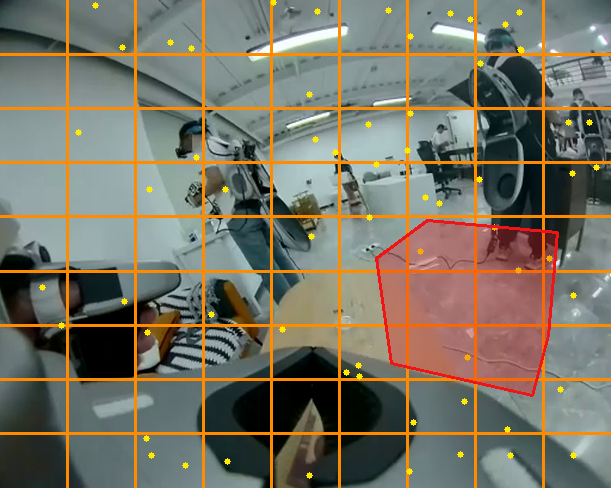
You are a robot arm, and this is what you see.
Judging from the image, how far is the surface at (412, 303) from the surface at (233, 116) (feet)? The distance is about 14.5 ft.
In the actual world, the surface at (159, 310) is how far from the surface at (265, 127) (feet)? Estimated: 15.0 ft.
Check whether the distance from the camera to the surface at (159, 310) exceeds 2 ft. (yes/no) yes
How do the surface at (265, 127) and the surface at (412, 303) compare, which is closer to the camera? Pretty sure it's the surface at (412, 303).
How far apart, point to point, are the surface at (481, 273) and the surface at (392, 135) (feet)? Around 15.8 ft.
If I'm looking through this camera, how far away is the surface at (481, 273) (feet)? Roughly 3.1 ft from the viewpoint.
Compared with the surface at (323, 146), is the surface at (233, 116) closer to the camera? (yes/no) yes
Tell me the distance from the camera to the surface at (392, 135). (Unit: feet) Maybe 14.2 ft.
